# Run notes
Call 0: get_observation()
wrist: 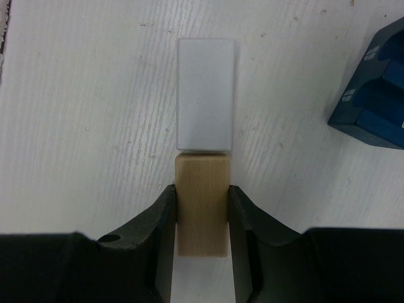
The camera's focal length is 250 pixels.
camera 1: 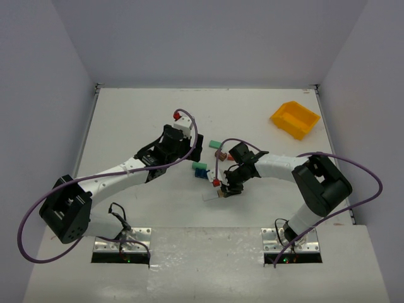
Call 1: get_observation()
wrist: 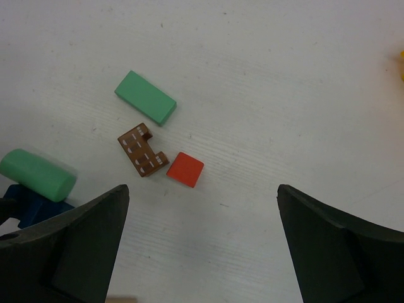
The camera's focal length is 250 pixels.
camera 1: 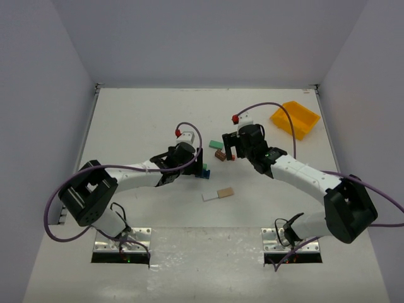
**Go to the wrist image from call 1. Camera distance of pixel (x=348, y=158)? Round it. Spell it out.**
Twenty-seven centimetres.

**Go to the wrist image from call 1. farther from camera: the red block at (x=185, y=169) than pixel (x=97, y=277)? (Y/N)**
Y.

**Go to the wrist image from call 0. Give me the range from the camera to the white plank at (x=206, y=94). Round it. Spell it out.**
Thirteen centimetres.

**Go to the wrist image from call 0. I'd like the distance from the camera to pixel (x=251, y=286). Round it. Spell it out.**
Six centimetres.

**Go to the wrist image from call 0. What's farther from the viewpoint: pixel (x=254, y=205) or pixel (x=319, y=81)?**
Pixel (x=319, y=81).

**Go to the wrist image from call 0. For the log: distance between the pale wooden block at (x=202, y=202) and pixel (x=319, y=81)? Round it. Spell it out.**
Nine centimetres.

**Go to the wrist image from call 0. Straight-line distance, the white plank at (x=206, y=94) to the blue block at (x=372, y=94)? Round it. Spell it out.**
Eight centimetres.

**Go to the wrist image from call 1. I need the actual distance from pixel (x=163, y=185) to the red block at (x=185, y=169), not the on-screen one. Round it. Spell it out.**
Three centimetres.

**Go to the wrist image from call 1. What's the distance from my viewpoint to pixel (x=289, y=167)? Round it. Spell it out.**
Twenty-six centimetres.

